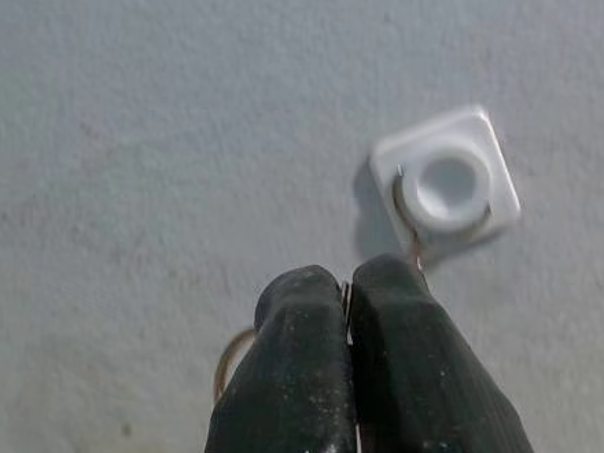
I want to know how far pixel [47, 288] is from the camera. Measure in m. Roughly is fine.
0.23 m, roughly.
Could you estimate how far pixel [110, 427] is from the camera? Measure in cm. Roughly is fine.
23 cm, roughly.
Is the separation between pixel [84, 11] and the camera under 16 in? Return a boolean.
true
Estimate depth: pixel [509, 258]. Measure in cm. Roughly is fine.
It's roughly 20 cm from the lens.
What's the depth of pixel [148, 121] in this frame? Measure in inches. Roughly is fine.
It's about 9 in away.
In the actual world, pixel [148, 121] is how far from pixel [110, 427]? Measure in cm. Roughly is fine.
Best guess: 13 cm.
